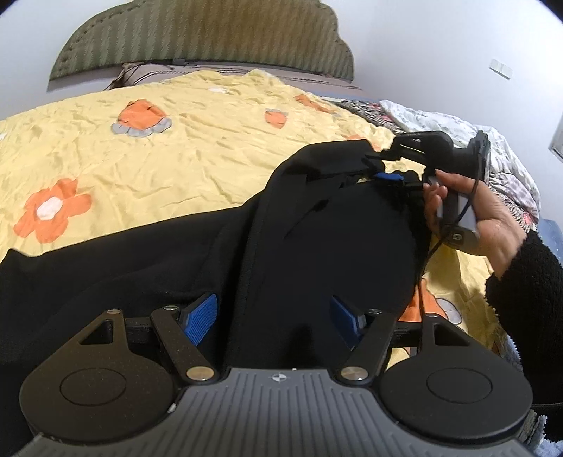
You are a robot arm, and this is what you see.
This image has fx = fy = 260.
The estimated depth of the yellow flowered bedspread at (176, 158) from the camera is 30.5 cm.
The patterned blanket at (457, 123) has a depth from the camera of 83.0 cm.
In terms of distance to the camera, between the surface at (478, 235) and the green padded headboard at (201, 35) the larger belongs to the green padded headboard at (201, 35).
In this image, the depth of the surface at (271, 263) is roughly 18.3 cm.
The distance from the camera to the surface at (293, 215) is 22.3 cm.
